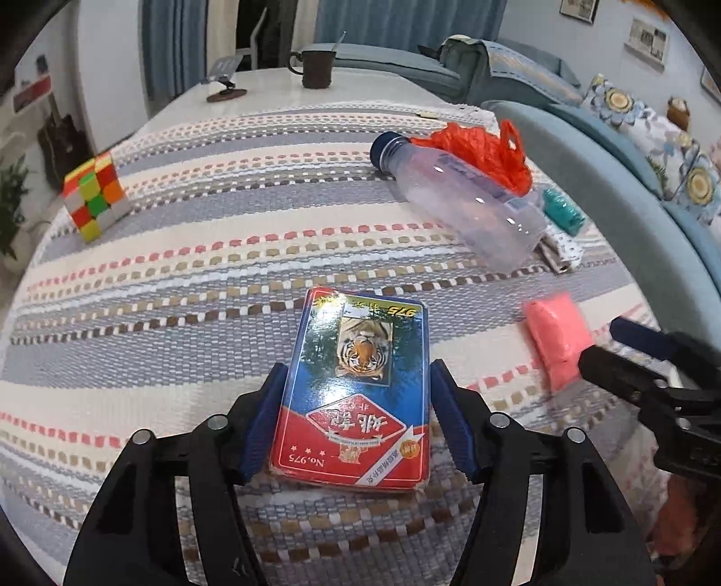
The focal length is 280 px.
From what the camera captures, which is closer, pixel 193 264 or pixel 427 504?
pixel 427 504

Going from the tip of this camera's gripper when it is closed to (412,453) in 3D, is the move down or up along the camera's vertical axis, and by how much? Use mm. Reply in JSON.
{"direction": "down", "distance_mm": 24}

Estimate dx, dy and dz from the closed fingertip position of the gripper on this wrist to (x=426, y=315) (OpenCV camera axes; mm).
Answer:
(32, -27, 1)

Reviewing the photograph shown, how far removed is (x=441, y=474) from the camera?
10.4 centimetres

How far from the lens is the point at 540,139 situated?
26.56 inches

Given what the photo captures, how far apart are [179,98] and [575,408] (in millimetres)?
924

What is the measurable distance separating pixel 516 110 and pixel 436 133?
2.861ft

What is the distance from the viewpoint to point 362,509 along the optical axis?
3.64 inches

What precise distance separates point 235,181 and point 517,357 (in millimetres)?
258

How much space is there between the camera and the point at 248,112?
1.129ft

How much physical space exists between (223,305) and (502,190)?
19.6 centimetres

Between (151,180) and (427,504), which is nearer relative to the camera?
(427,504)

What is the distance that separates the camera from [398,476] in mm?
87

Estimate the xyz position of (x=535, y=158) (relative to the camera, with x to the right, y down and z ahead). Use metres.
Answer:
(0.603, -0.479, 0.725)

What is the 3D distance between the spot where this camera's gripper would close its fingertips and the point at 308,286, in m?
0.058

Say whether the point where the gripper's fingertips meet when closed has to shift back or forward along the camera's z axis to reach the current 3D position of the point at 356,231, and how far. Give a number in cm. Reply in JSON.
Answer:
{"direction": "forward", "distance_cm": 6.0}

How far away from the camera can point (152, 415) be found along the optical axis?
99 mm

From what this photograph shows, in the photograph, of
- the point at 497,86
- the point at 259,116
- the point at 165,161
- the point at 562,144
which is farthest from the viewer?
the point at 497,86

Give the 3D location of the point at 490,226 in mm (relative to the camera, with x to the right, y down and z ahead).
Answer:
(82, -45, 158)

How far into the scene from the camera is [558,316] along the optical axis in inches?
5.42

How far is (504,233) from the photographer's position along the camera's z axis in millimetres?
154

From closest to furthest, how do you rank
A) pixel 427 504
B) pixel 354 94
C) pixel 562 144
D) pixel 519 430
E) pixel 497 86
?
pixel 519 430 → pixel 427 504 → pixel 354 94 → pixel 562 144 → pixel 497 86

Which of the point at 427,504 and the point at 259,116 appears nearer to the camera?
the point at 427,504

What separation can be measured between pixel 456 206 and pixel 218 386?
18.5 centimetres

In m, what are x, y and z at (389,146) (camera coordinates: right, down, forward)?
(0.025, -0.132, 0.214)

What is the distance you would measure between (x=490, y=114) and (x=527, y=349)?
19.59 inches

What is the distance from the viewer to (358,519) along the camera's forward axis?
0.293ft
